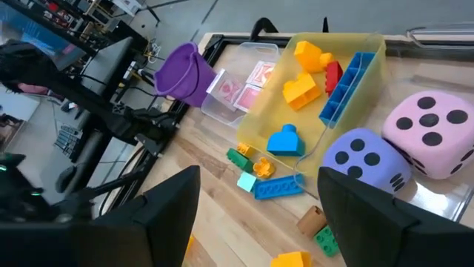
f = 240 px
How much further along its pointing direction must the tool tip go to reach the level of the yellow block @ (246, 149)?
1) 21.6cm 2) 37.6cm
2

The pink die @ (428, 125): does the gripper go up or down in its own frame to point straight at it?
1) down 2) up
1

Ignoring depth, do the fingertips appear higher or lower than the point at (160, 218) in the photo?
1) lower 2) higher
2

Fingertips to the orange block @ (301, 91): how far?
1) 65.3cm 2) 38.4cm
2

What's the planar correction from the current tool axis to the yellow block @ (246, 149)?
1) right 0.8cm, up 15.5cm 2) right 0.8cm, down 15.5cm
2

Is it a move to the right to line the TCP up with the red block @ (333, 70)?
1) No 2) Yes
2

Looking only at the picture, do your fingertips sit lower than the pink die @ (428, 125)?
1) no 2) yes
2

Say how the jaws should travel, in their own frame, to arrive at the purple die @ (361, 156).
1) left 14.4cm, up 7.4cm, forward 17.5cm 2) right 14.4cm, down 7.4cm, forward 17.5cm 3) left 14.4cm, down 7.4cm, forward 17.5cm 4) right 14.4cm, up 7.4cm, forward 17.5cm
2

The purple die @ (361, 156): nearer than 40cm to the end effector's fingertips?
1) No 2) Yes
2

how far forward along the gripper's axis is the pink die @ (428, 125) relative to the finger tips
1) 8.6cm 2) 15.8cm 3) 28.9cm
2

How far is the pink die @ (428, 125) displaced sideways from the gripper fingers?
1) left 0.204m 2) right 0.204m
2

